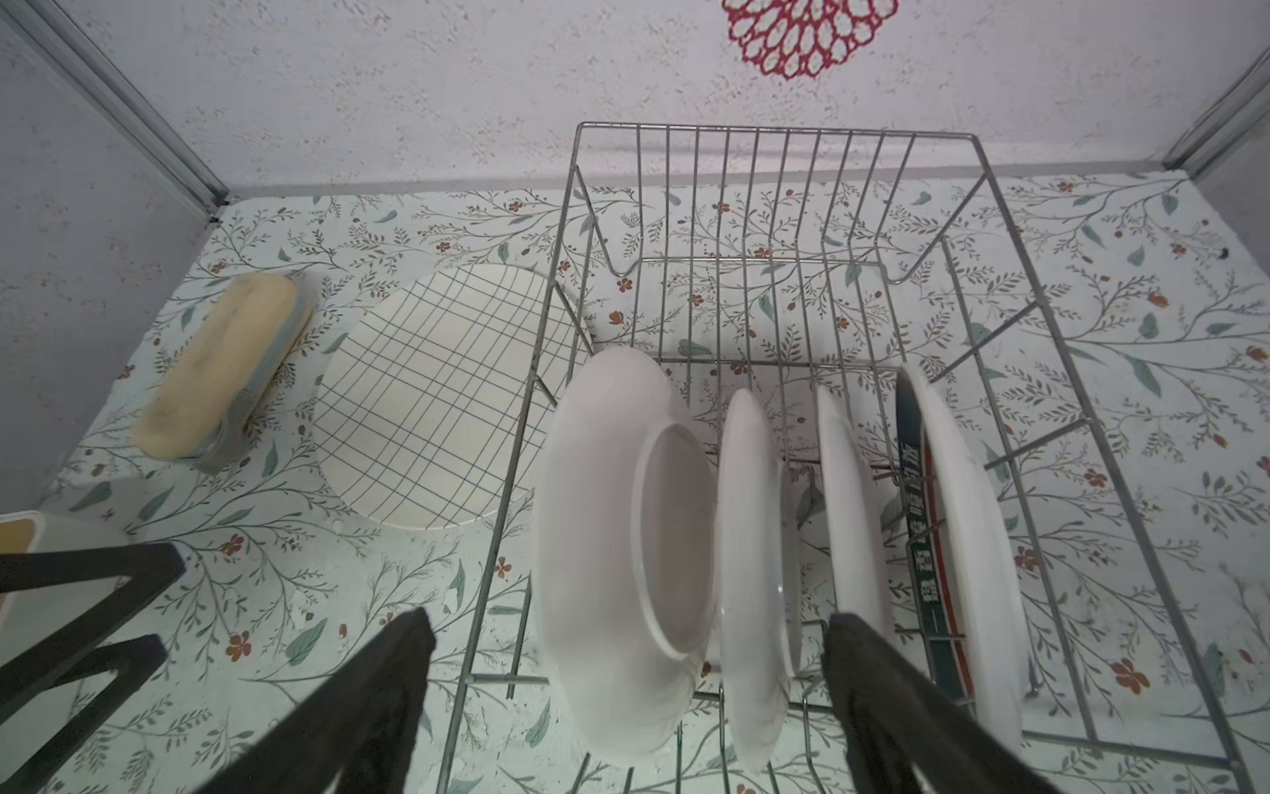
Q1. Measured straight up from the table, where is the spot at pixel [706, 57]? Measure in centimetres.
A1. 10.3 cm

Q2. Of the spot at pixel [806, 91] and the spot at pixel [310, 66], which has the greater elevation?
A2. The spot at pixel [310, 66]

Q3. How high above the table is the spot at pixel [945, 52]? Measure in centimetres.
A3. 9.7 cm

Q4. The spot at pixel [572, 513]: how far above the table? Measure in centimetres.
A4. 17.1 cm

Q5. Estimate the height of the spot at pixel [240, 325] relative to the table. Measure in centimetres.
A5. 4.6 cm

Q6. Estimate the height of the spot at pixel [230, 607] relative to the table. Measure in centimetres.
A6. 0.0 cm

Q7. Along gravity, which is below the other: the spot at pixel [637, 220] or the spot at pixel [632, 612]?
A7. The spot at pixel [637, 220]

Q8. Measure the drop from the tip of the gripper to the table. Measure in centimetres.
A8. 24.3 cm

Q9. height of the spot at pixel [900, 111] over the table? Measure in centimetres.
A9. 4.1 cm

